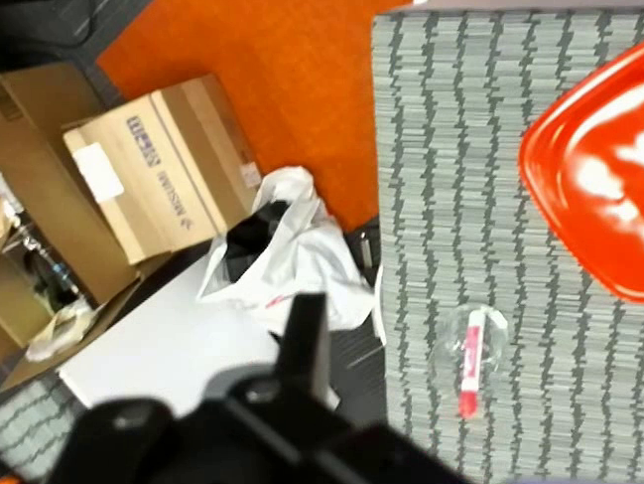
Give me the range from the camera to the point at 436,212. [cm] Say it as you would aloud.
eighty-five centimetres

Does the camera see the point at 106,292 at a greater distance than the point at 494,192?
yes

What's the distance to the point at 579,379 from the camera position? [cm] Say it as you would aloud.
eighty-three centimetres

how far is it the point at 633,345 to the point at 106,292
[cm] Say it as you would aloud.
ninety-three centimetres

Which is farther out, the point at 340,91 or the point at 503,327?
the point at 340,91

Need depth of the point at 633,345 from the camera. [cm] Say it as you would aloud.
seventy-nine centimetres

